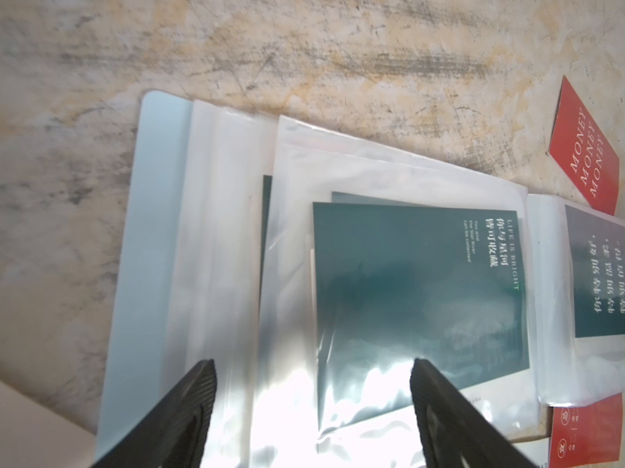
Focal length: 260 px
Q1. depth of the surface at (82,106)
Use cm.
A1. 10 centimeters.

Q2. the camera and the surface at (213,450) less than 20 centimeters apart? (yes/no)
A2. Yes.

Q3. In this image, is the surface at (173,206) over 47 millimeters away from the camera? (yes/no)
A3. Yes.

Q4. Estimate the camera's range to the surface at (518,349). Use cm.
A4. 17 centimeters.

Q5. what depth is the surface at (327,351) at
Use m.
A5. 0.12 meters.

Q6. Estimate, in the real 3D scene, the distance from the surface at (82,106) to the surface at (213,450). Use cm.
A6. 13 centimeters.

